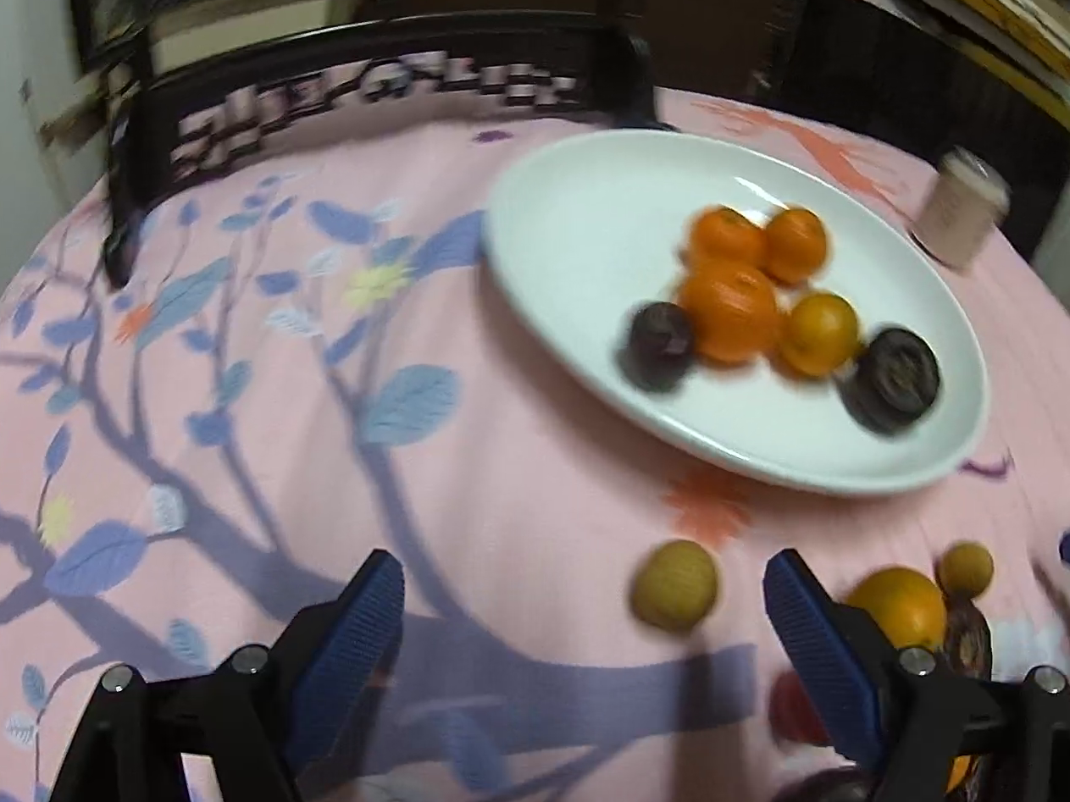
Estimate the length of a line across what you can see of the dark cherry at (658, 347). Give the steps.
True size: about 2.6 cm
Edges: (625, 334), (694, 362)
Size in the image = sqrt((694 - 625)^2 + (362 - 334)^2) = 74 px
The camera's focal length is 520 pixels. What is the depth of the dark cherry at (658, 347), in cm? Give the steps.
Distance = focal length * true size / size in the image = 520 * 2.6 / 74 = 18.3 cm
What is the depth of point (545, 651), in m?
0.135
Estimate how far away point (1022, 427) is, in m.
0.232
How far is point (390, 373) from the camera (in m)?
0.184
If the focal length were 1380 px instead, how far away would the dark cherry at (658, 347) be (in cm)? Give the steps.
Distance = focal length * true size / size in the image = 1380 * 2.6 / 74 = 48.5 cm
